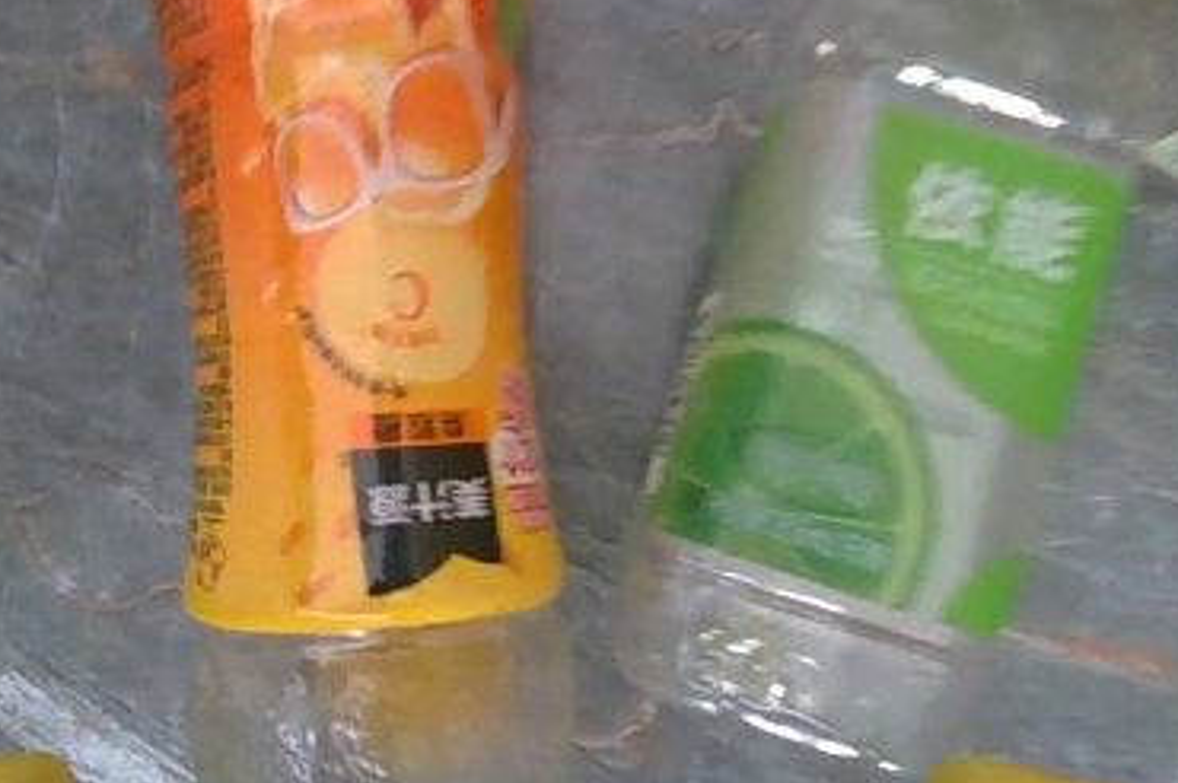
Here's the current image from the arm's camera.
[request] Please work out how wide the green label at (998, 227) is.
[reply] 3.4 cm.
